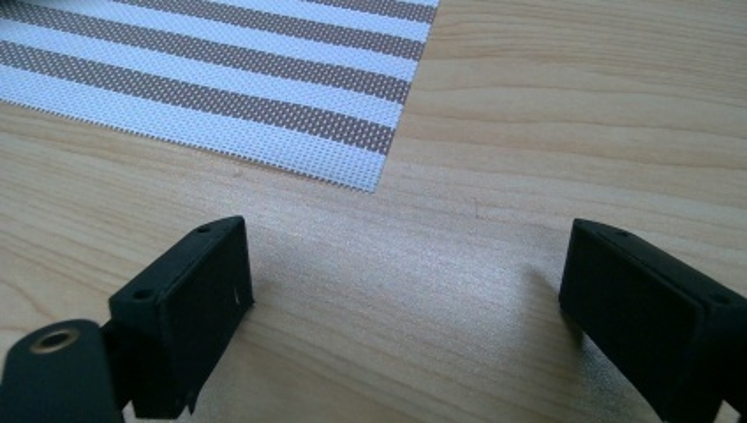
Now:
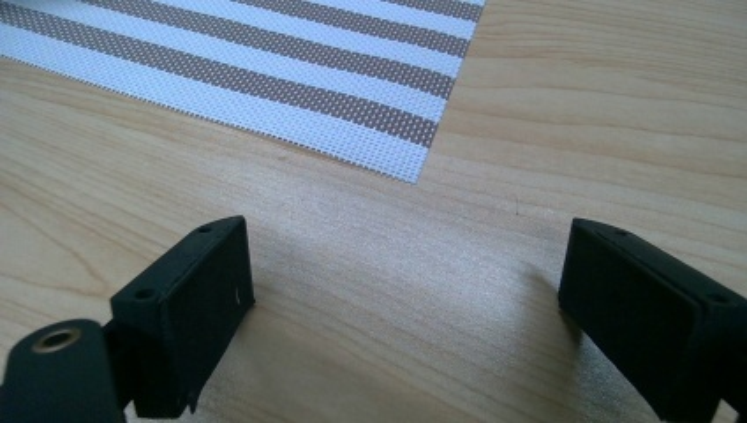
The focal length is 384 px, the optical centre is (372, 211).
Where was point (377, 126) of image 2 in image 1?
[333, 135]
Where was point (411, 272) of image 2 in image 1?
[371, 284]
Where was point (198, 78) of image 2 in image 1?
[147, 96]
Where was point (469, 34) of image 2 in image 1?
[424, 36]
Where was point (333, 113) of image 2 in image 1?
[288, 125]
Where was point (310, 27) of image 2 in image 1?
[263, 37]
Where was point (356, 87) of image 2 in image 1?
[311, 97]
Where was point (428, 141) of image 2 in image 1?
[386, 148]
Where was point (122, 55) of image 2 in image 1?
[66, 76]
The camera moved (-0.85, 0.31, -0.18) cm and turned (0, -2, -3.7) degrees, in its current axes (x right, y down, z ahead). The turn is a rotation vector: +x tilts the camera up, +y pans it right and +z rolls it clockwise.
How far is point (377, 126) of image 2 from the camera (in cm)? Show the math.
In image 1: (333, 135)
Lens distortion: small
Corrected for the turn = (333, 135) rotated by (0, 2, 3.7) degrees = (351, 133)
Shift in x = 351 - 377 = -26 px
Pixels from centre = 351 - 372 = -21 px
Depth = (focal length × move right - pixels from centre × move ahead) / shift = (384 × (-0.85) - (-21) × (-0.18)) / (-26) = (-326.4 - 3.78) / (-26) = -330.18 / (-26) = 12.7 cm
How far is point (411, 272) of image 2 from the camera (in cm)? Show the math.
In image 1: (371, 284)
Lens distortion: small
Corrected for the turn = (371, 284) rotated by (0, 2, 3.7) degrees = (380, 284)
Shift in x = 380 - 411 = -31 px
Pixels from centre = 380 - 372 = 8 px
Depth = (focal length × move right - pixels from centre × move ahead) / shift = (384 × (-0.85) - 8 × (-0.18)) / (-31) = (-326.4 - (-1.44)) / (-31) = -324.96 / (-31) = 10.5 cm
